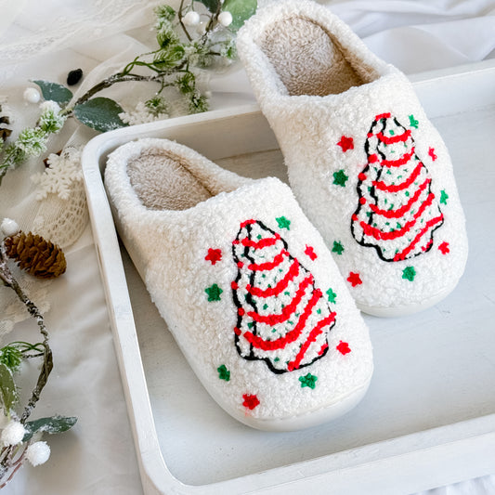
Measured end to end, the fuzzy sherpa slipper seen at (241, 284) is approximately 0.221 meters.
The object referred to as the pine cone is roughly 0.052 meters long.
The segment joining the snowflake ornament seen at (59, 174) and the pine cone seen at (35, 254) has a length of 0.093 meters.
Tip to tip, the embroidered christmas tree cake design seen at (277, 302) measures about 0.100 meters.
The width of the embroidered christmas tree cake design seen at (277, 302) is 0.055 meters.
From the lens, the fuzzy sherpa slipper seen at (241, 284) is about 0.678 meters away.
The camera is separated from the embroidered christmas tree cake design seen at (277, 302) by 0.675 meters.
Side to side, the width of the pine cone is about 0.028 meters.
